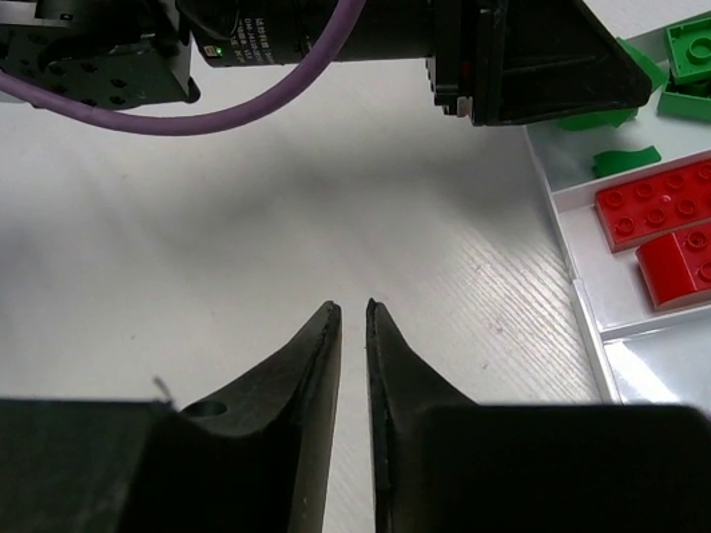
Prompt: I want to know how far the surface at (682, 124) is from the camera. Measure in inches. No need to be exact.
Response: around 12 inches

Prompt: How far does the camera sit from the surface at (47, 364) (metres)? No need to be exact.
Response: around 0.43 metres

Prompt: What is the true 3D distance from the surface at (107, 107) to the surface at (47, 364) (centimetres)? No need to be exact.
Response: around 27 centimetres

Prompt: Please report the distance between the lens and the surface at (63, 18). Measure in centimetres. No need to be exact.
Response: around 21 centimetres

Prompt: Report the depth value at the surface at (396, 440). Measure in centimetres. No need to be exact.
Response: around 4 centimetres

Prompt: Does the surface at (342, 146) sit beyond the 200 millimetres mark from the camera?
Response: yes

